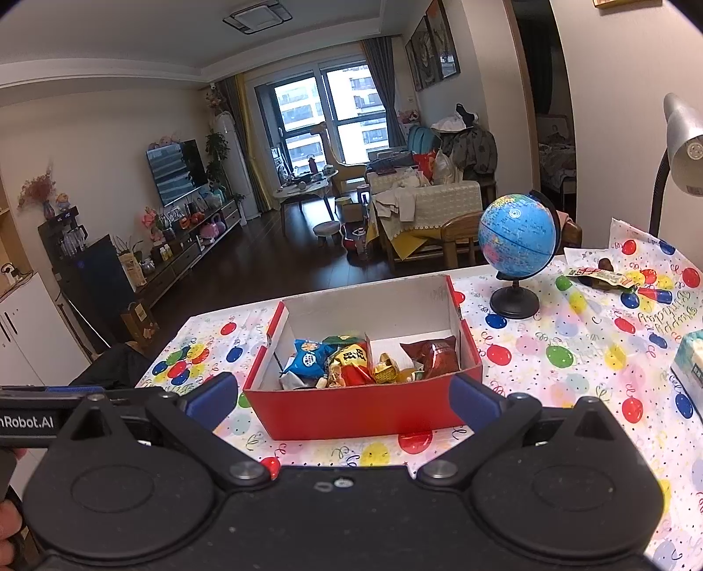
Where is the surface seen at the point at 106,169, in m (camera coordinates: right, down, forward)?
(-2.279, -1.238, 2.325)

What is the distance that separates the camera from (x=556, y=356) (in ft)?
1.367

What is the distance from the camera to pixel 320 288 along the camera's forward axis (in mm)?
2423

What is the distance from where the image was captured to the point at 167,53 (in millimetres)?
2635

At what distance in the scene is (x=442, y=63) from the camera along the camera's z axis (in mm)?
2194

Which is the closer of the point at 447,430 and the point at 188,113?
the point at 447,430

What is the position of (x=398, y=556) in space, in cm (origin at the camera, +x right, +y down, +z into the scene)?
(0.8, 3.8, 3.7)

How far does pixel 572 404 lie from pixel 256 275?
2786mm

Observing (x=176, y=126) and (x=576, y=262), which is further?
(x=176, y=126)

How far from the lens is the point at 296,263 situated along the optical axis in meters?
2.896

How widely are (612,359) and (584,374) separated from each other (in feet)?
0.207

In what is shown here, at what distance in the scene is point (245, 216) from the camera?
464.1cm

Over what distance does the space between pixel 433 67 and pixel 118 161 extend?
322.0 centimetres

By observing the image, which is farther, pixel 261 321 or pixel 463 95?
pixel 463 95

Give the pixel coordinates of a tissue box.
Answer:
[690, 365]

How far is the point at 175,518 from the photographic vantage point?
39 mm

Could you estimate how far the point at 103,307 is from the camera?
1.938m

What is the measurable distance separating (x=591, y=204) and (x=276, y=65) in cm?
479.6

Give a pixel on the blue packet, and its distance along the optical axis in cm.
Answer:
(310, 358), 45.4 cm
